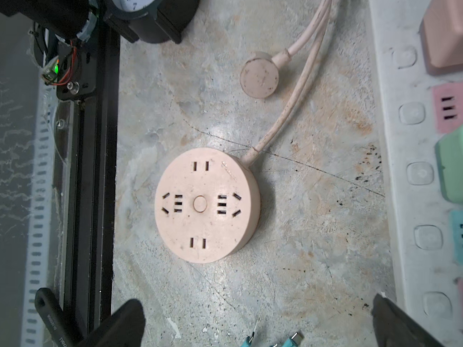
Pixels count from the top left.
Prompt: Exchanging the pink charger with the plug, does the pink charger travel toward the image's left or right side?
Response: left

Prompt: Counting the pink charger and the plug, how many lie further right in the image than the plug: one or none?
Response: one

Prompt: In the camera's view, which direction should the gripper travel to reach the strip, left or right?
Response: right

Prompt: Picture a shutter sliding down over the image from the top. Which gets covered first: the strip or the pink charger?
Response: the pink charger

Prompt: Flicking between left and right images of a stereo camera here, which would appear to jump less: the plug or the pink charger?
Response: the plug

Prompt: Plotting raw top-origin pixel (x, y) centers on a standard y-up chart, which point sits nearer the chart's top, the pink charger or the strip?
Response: the strip

